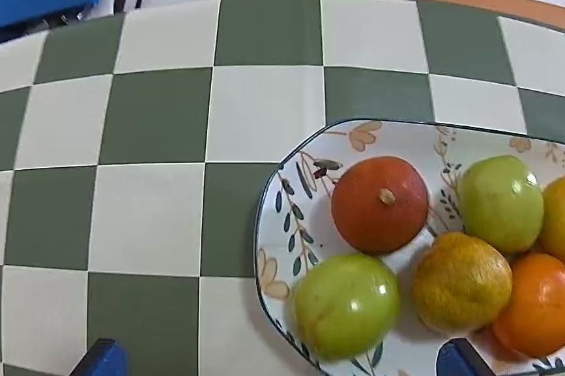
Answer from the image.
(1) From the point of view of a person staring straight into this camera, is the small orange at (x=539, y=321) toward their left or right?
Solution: Left.
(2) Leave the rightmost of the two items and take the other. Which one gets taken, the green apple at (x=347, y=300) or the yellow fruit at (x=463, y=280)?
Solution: The green apple.
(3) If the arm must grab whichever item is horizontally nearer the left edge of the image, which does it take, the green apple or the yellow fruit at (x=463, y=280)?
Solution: The green apple.
